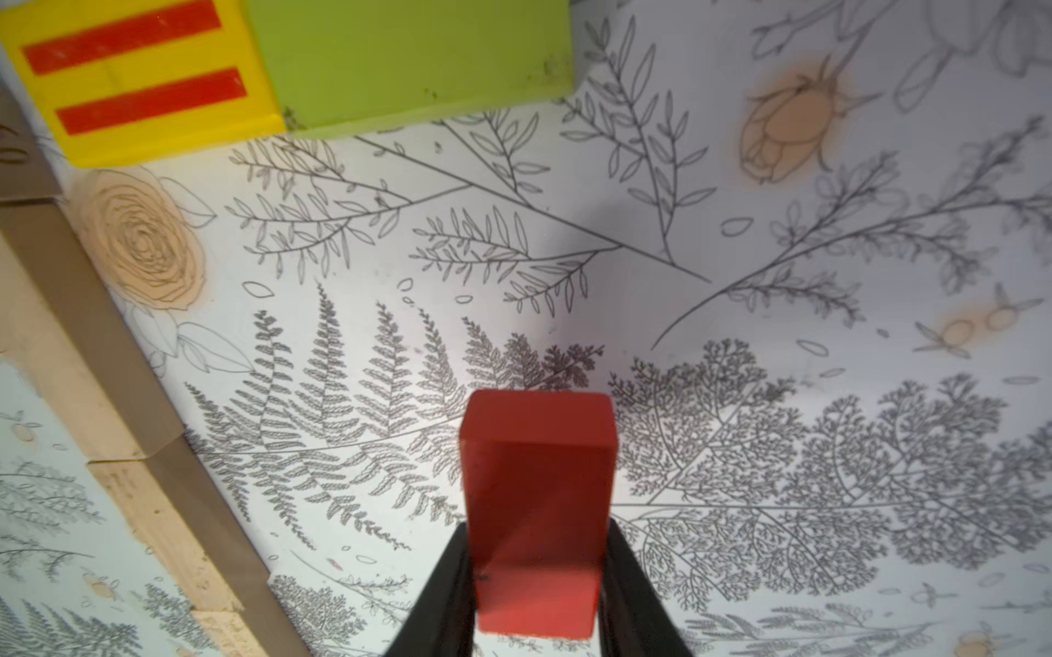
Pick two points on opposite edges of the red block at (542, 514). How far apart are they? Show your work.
Physical span ~ 2.9 cm
Edges: (467, 512), (608, 517)
Span in pixels = sqrt((608 - 467)**2 + (517 - 512)**2) = 141 px
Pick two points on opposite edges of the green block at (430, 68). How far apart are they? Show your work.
Physical span ~ 6.2 cm
Edges: (267, 68), (572, 68)
Span in pixels = 572 - 267 = 305 px
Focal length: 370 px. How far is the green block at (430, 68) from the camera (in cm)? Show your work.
Distance from the camera = focal length * physical span / span in pixels = 370 * 6.2 / 305 = 7.5 cm
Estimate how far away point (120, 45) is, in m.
0.078
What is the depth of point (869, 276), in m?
0.093
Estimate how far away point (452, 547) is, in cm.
8.4
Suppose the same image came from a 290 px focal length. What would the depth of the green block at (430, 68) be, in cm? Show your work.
Distance from the camera = focal length * physical span / span in pixels = 290 * 6.2 / 305 = 5.9 cm
